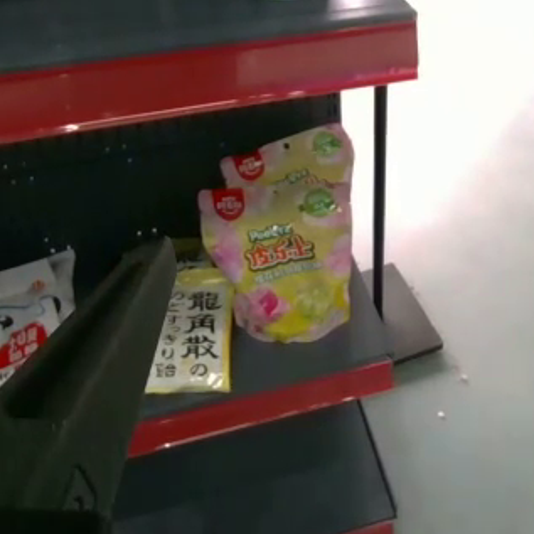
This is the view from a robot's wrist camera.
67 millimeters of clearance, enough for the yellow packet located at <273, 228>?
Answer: No
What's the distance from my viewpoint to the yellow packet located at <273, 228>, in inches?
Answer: About 24.6 inches
